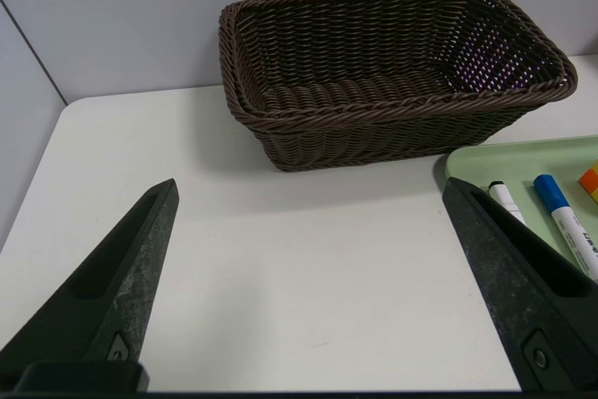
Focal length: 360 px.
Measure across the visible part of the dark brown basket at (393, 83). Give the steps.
Actual span ≈ 29.0 cm
Opposite edges: (223, 85), (577, 85)
Apparent span = 577 − 223 = 354 px
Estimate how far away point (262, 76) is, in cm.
42.4
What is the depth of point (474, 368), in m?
0.254
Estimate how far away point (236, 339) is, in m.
0.273
